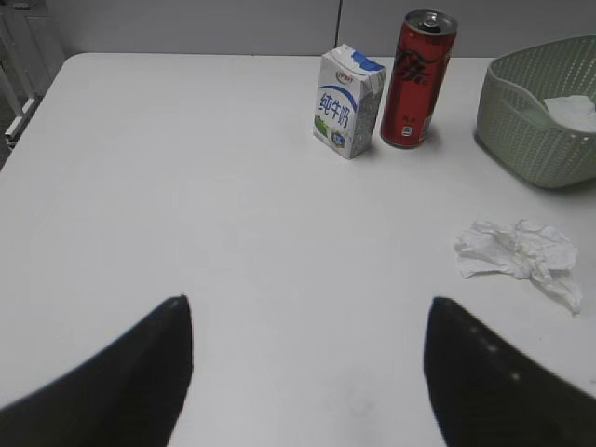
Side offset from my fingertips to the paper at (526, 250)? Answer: The lateral move that lines the hand up with the paper at (526, 250) is 20.4 cm to the right.
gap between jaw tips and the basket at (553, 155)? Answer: Measured at the fingertips, my distance to the basket is 42.5 cm.
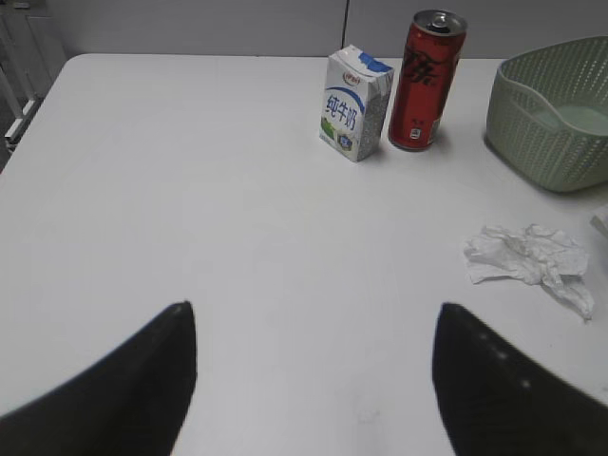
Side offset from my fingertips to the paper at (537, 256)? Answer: The lateral move that lines the hand up with the paper at (537, 256) is 20.4 cm to the right.
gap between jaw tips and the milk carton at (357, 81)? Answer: Measured at the fingertips, my distance to the milk carton is 36.7 cm.
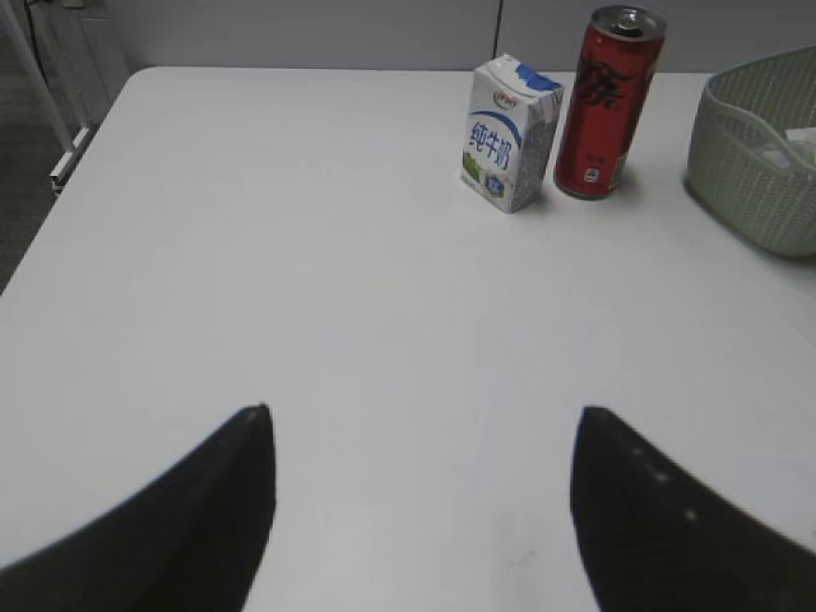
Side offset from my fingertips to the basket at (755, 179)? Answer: The lateral move that lines the hand up with the basket is 24.7 cm to the right.
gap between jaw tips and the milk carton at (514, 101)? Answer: Measured at the fingertips, my distance to the milk carton is 36.8 cm.
